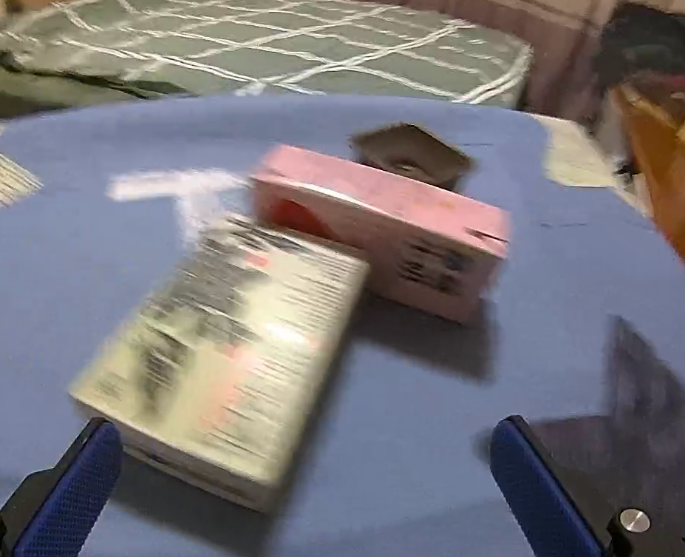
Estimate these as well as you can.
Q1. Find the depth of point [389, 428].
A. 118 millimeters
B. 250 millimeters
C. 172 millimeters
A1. C

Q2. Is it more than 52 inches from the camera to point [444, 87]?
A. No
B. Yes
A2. A

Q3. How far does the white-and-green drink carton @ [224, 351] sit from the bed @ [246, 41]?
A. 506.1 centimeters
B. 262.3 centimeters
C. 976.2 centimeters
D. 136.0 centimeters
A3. D

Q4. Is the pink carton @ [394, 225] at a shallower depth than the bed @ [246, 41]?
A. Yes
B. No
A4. A

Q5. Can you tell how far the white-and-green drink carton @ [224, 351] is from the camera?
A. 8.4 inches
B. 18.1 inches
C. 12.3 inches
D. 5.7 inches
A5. D

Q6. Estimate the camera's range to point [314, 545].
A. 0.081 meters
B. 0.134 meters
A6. B

